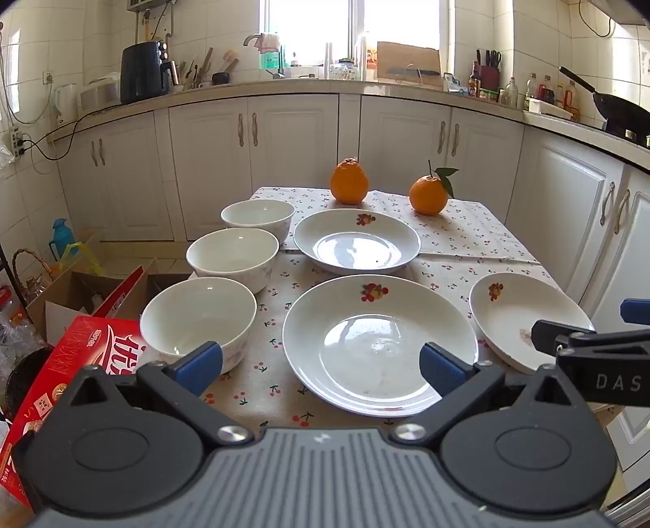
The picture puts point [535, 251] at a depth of 104.8 centimetres.
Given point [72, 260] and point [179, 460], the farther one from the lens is point [72, 260].
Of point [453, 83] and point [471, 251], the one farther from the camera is point [453, 83].
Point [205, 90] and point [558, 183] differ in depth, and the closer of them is point [558, 183].
